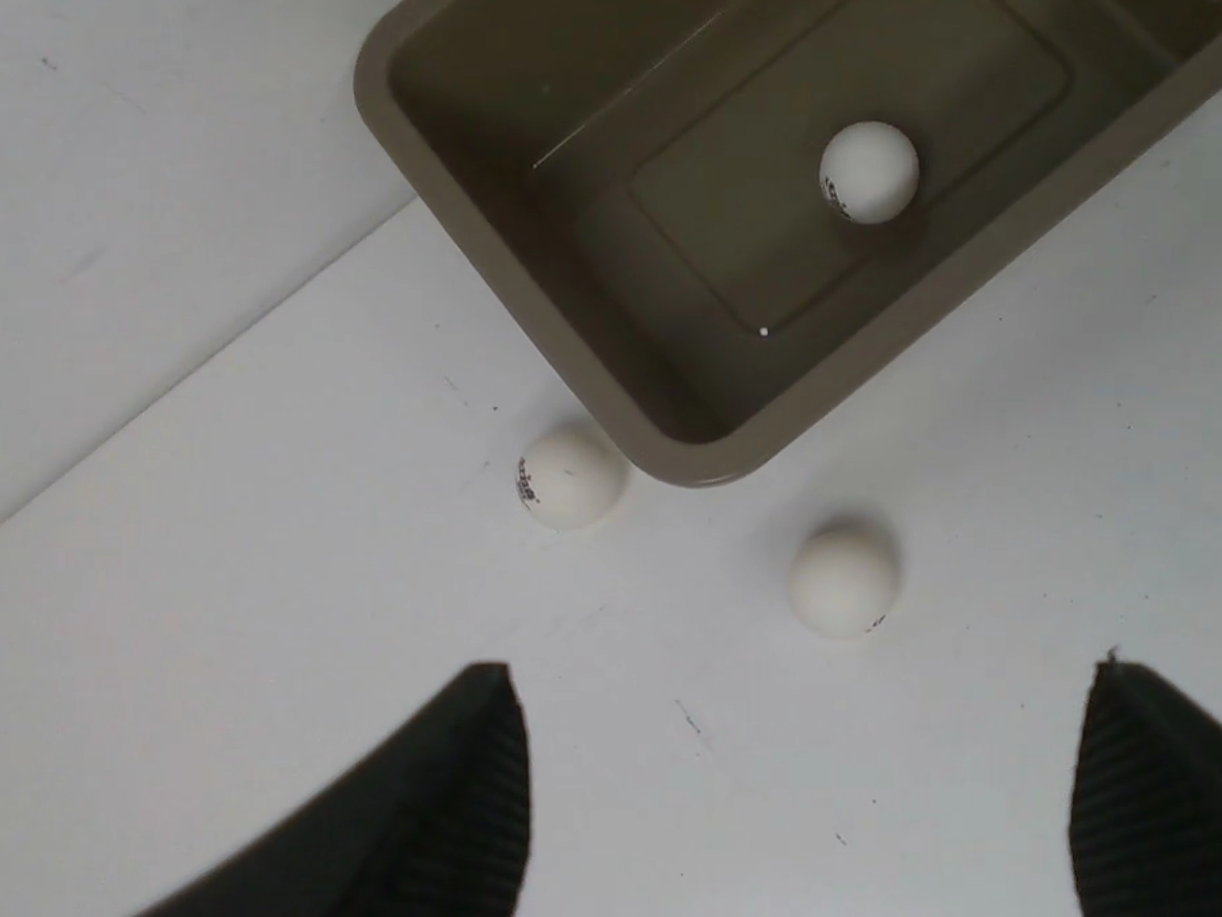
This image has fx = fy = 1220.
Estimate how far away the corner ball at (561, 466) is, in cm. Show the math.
Actual span ≈ 3.9 cm
Edge pixels: (538, 437), (602, 518)
Span in pixels = √((602 − 538)² + (518 − 437)²) = 103 px
Depth = focal length × actual span / span in pixels = 1220 × 3.9 / 103 = 46.2 cm
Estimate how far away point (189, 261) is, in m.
0.49
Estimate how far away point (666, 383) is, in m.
0.48
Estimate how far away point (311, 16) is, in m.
0.43
